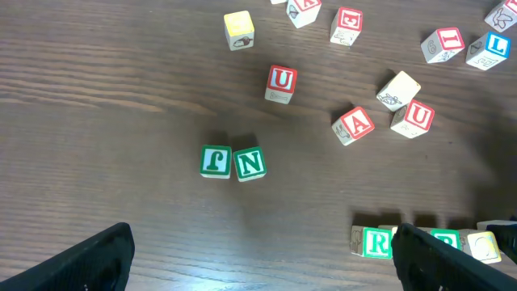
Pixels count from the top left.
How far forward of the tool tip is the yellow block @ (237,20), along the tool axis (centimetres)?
About 27cm

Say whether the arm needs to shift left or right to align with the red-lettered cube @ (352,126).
Right

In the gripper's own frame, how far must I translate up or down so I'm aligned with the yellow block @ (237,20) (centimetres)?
7cm up

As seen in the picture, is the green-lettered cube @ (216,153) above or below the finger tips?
Above

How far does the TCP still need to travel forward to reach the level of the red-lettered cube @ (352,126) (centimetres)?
About 19cm

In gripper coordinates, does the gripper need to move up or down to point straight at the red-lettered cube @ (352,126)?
Down

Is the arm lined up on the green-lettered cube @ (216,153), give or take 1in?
No

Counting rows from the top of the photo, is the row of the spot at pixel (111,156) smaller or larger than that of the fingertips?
Smaller

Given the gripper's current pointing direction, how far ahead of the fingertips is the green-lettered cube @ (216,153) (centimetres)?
About 17cm

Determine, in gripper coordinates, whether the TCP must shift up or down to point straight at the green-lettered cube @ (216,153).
Down

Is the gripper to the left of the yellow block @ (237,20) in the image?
No

